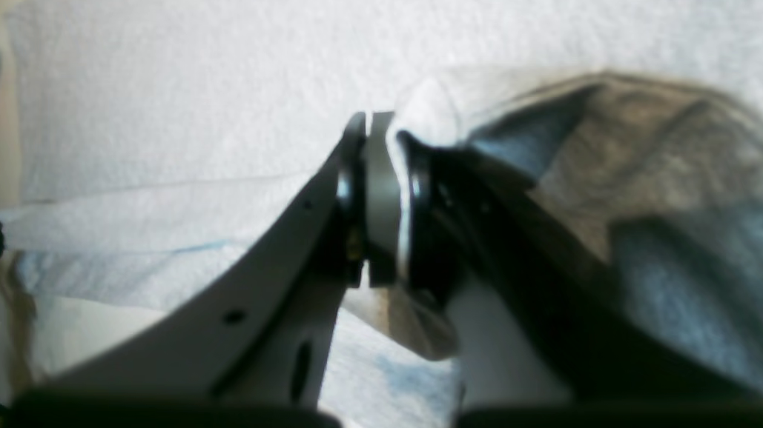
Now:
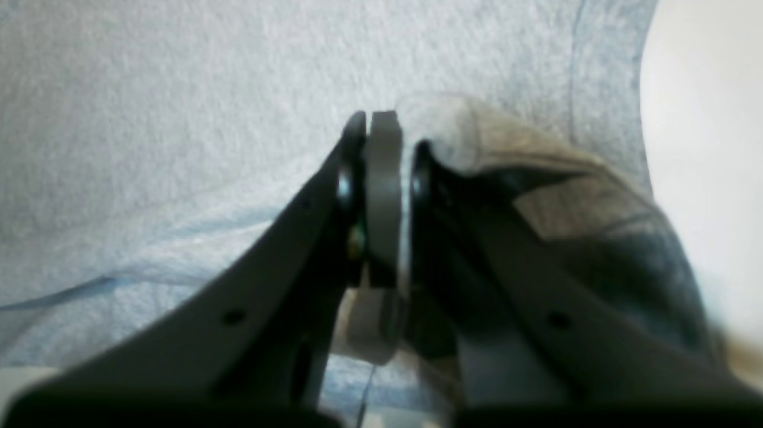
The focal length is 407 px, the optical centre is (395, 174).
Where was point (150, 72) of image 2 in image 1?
[248, 18]
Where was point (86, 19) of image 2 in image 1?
out of view
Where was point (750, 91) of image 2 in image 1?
out of view
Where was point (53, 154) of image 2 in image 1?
[157, 101]
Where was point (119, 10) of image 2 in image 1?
out of view
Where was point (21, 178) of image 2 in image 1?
[128, 123]
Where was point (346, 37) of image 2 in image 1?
out of view
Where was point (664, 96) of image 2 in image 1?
out of view
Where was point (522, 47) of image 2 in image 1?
out of view
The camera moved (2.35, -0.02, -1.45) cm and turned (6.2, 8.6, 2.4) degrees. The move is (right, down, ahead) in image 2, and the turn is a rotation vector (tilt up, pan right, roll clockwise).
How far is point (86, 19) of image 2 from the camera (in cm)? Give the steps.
Same point in image 1: out of view, so can't triangulate
Depth ≈ 27.7 cm
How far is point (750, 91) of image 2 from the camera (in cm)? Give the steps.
Same point in image 1: out of view, so can't triangulate
Depth ≈ 12.2 cm
